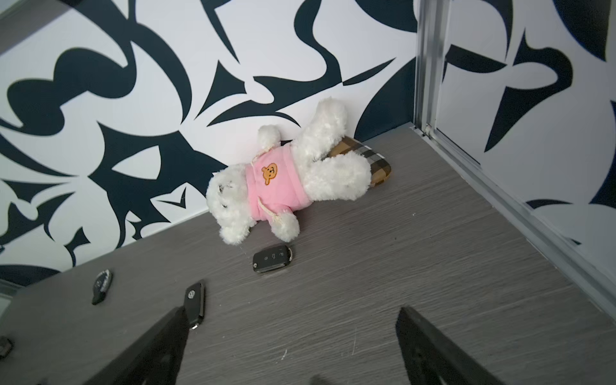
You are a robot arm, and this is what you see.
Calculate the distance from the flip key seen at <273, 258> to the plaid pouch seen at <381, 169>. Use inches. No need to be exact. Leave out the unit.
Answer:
9
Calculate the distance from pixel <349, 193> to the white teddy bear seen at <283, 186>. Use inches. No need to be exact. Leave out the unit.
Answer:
5
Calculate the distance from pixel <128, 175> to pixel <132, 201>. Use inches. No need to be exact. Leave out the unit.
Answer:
3
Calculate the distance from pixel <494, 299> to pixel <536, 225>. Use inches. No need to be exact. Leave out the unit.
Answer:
5
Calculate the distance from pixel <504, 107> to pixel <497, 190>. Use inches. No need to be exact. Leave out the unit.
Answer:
5
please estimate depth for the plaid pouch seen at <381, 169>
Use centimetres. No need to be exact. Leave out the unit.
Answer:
39
